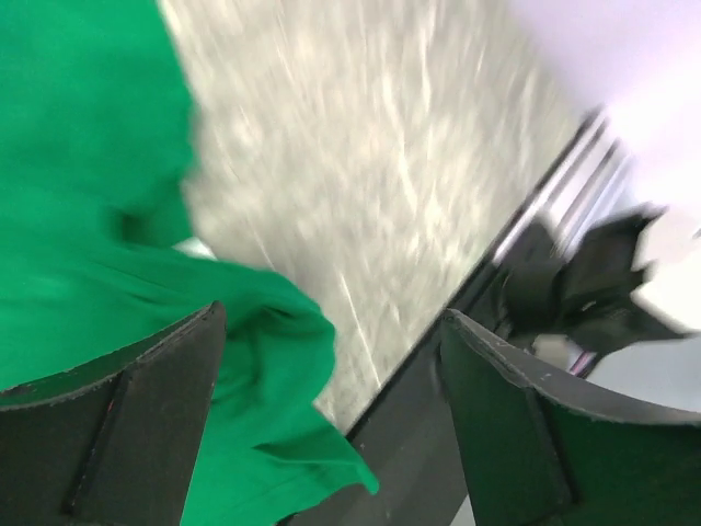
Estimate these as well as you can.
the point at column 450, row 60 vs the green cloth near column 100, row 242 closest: The green cloth near column 100, row 242.
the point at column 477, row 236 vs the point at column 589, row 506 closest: The point at column 589, row 506.
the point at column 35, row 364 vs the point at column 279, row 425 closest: The point at column 35, row 364.
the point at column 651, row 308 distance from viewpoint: 26.4 cm.
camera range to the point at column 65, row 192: 24.1 cm.
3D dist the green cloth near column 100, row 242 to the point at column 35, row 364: 7.2 cm.
